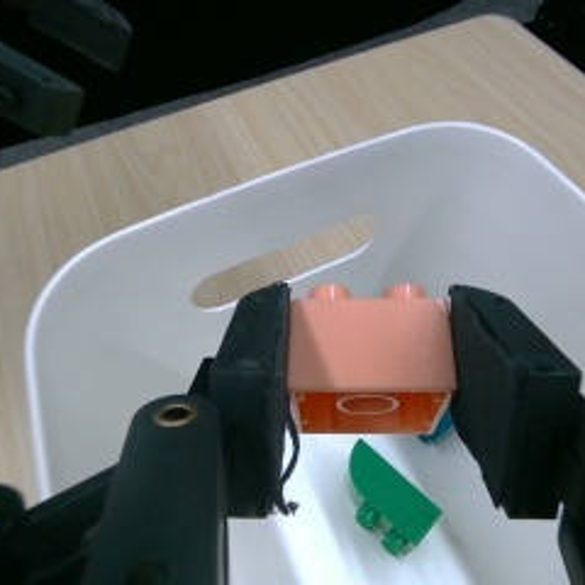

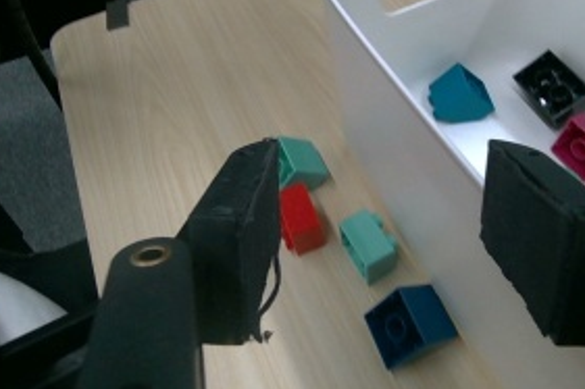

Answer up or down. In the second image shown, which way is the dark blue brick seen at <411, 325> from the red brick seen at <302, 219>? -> Down.
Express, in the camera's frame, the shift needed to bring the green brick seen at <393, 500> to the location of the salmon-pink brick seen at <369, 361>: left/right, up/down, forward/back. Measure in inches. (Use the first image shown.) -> Left: 0.9 in / up: 3.0 in / back: 5.2 in.
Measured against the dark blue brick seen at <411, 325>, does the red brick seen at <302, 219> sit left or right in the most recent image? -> Left.
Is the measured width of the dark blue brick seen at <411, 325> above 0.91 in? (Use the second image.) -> Yes.
